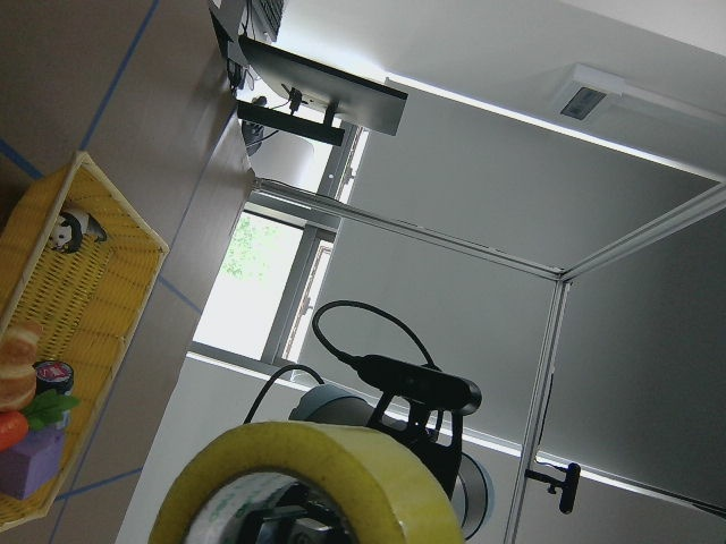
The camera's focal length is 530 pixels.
the depth at the point at (8, 197)?
a. 14 inches
b. 20 inches
-> b.
Need the farther of the point at (217, 137) and the point at (543, 367) from the camera.
a. the point at (217, 137)
b. the point at (543, 367)
-> b.
distance from camera to the point at (218, 187)?
a. 46 inches
b. 79 inches
-> a.
Estimate the camera's range to the point at (23, 275).
a. 19 inches
b. 6 inches
c. 10 inches
-> a.
What is the distance between the camera and the point at (631, 84)?
a. 24 inches
b. 90 inches
c. 58 inches
d. 37 inches
-> b.
What distance separates the point at (218, 187) from the point at (8, 197)?
a. 10 inches
b. 27 inches
c. 16 inches
d. 43 inches
-> b.
Is the point at (73, 145) nearer than 48 inches to the camera or not?
a. Yes
b. No
-> a.
